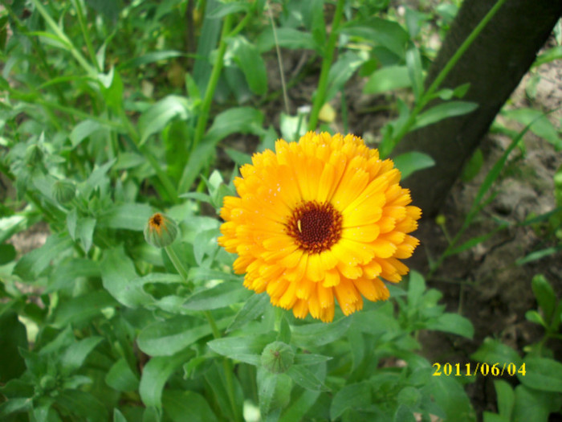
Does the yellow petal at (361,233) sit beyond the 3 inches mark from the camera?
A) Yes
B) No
A
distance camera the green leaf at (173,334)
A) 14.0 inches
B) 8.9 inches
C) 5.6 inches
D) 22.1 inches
B
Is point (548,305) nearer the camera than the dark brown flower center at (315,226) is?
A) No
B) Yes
A
